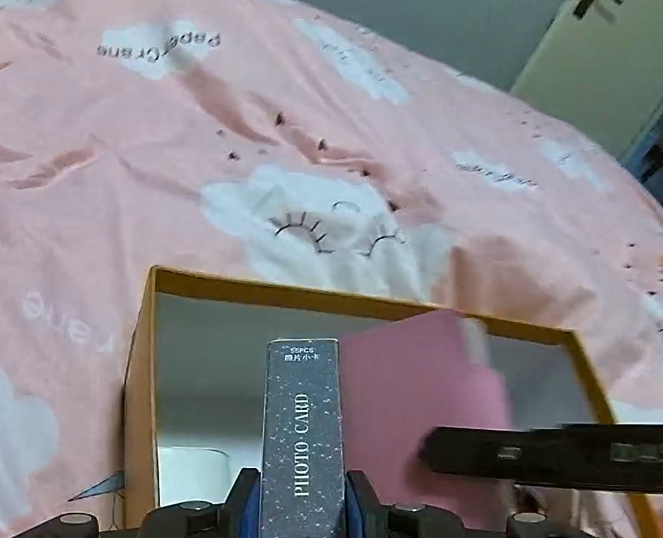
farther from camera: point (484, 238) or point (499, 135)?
Given point (484, 238) and point (499, 135), the farther one from the lens is point (499, 135).
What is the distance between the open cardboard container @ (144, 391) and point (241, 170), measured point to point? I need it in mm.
Between the open cardboard container @ (144, 391) and point (241, 170), the distance is 297 millimeters.
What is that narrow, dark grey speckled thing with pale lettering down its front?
It's a small box labelled as photo cards.
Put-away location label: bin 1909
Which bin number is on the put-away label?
The label says bin 1909.
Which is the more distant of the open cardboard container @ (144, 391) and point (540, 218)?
Out of the open cardboard container @ (144, 391) and point (540, 218), the one further from the camera is point (540, 218).
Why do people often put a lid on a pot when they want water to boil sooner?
The lid traps heat and steam, so the water warms up faster.
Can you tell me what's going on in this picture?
A black gripper holds a slim, dark speckled box over an open box with a few things inside, all on a pink bedspread patterned with clouds.
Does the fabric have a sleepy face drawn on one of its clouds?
Yes, it does.
